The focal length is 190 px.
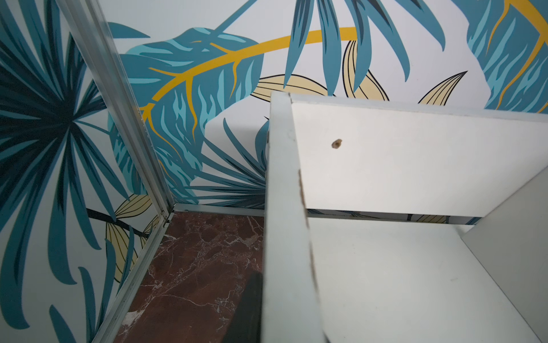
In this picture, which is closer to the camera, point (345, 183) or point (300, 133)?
point (300, 133)

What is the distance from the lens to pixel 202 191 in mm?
494

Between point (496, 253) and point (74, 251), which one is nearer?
point (496, 253)

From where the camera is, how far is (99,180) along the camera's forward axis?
326 millimetres

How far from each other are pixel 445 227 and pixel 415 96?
244 millimetres

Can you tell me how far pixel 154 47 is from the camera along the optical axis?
0.302 meters

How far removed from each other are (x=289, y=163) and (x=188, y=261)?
1.356 ft

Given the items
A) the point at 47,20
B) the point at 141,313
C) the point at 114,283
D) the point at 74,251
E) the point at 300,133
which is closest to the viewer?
the point at 300,133

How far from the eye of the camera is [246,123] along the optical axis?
0.376 meters

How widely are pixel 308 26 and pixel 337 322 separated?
332 millimetres

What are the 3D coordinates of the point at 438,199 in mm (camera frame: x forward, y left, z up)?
(152, -131, -22)

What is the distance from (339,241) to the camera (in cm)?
17.0

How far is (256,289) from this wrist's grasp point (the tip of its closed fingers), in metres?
0.039

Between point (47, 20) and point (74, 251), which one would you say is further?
point (74, 251)

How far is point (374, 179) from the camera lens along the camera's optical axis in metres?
0.137

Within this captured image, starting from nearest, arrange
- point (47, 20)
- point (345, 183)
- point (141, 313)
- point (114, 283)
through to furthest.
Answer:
1. point (345, 183)
2. point (47, 20)
3. point (141, 313)
4. point (114, 283)

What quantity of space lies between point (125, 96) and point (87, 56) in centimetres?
6.4

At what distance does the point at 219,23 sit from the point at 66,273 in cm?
41.1

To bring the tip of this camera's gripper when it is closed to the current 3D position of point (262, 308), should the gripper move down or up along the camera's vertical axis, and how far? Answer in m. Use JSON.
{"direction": "up", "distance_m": 0.023}

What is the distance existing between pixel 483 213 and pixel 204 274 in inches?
16.31

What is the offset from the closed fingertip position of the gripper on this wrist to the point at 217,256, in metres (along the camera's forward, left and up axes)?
(0.312, 0.118, -0.120)

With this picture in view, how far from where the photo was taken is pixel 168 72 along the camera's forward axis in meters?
0.323

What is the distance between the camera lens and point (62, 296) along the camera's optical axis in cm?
27.6

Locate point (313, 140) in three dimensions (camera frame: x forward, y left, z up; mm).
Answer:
(117, -25, 17)

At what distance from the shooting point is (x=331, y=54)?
30.3 centimetres

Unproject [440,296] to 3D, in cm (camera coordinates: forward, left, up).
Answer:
(14.6, -12.8, -9.0)

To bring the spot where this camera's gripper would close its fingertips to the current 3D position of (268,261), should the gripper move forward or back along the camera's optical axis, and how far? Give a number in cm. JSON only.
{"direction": "back", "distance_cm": 4.8}
